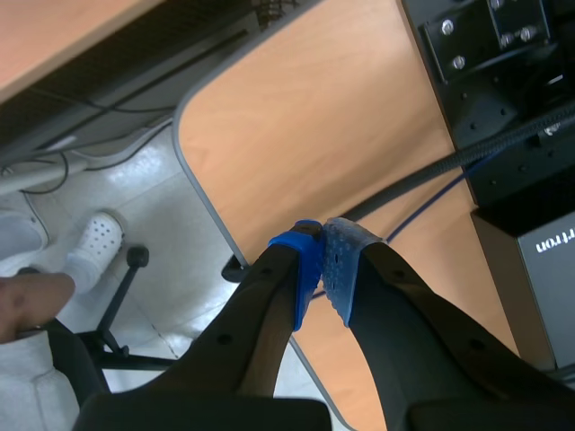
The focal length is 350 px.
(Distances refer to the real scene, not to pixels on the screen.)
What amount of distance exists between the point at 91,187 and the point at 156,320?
18.56 inches

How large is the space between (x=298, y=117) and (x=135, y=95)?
366 mm

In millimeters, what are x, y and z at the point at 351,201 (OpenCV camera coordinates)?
(61, -21, 355)

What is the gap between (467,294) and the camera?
39.2cm

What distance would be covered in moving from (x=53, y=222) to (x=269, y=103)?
1.01 meters

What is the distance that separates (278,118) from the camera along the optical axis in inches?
12.92

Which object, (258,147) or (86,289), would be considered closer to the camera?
(258,147)

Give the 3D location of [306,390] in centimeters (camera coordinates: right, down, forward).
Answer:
(5.9, 60.9, 127.4)

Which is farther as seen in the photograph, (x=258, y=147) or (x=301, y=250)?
(x=258, y=147)

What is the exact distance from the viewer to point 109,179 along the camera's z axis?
1017 millimetres

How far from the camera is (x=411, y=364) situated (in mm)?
77

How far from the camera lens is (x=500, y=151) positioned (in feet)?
1.10

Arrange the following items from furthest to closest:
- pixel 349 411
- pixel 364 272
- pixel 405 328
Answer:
pixel 349 411 > pixel 364 272 > pixel 405 328

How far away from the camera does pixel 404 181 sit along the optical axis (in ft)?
1.05

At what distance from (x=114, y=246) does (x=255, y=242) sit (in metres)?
0.84

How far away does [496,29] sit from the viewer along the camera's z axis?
29.4 centimetres

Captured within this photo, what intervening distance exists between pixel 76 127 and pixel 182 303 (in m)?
0.72

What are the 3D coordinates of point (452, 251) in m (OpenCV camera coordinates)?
(0.172, 0.032, 0.375)

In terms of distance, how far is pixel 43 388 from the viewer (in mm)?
540

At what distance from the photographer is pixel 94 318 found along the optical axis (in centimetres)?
115.5

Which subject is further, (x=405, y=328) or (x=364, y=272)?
(x=364, y=272)

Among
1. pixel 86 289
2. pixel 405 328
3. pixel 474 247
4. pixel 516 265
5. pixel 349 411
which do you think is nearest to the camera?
pixel 405 328

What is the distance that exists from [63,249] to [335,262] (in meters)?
1.20
